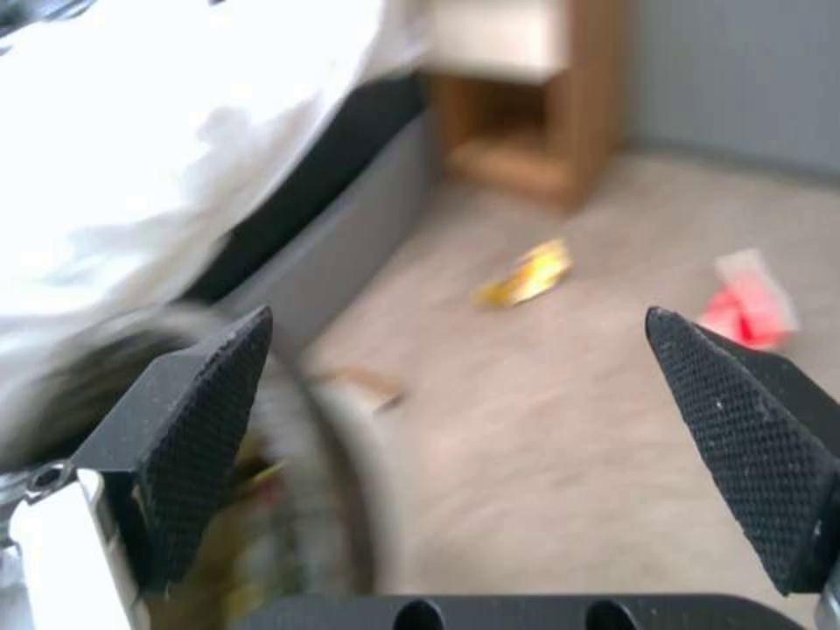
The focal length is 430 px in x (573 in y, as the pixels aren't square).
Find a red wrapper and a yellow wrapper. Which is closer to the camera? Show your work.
Red wrapper: pixel (749, 303), depth ~ 74.7 cm
Yellow wrapper: pixel (526, 275), depth ~ 97.7 cm
Depths: 74.7 < 97.7
Closer: red wrapper
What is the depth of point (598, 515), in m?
0.66
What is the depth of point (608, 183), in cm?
116.0
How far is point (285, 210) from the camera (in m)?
0.92
